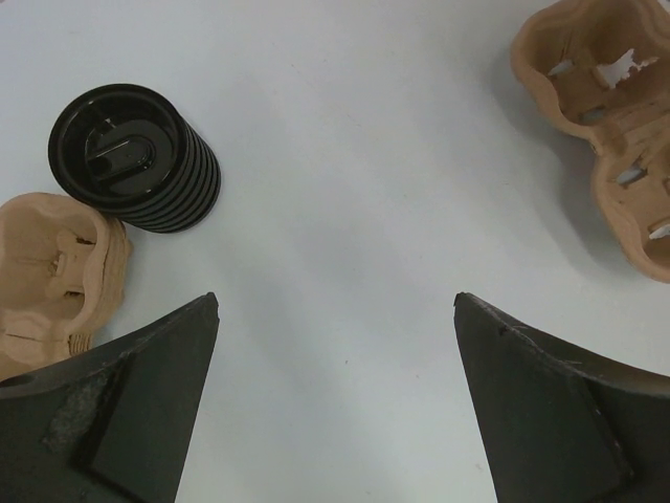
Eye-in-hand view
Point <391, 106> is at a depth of 34 centimetres.
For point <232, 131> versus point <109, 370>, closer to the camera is point <109, 370>.
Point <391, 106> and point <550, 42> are 13 centimetres apart.
